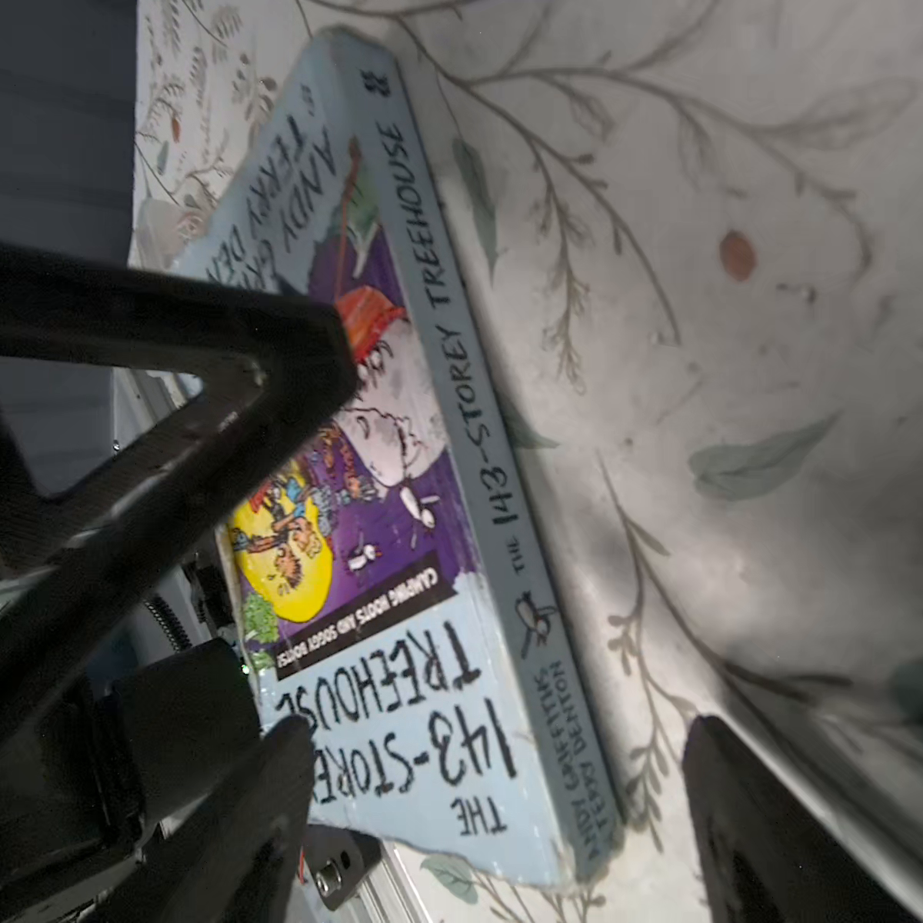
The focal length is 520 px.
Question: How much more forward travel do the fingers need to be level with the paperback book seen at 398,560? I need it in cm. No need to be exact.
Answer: Around 5 cm to go.

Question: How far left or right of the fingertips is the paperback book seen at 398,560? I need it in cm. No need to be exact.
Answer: Estimate: 3 cm left.

